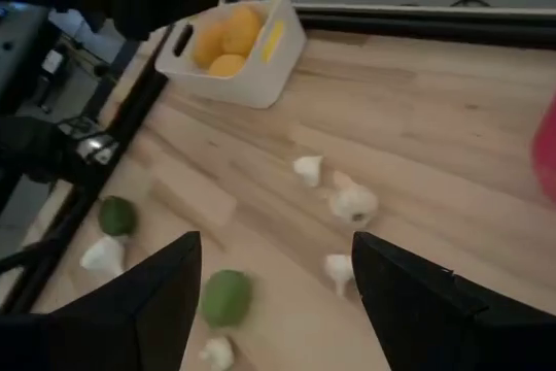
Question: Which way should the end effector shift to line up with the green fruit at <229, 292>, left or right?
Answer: left

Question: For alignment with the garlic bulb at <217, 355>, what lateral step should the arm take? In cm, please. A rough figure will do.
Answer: left by 4

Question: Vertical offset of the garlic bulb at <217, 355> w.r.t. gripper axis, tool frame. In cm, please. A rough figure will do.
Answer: down by 22

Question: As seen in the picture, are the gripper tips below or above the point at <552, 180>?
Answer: Below

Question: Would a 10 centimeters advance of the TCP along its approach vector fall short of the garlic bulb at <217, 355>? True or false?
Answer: True

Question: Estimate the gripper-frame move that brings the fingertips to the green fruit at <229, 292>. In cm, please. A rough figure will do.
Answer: left by 3; down by 16; forward by 19

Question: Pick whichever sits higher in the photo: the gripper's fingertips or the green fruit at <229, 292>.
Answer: The gripper's fingertips

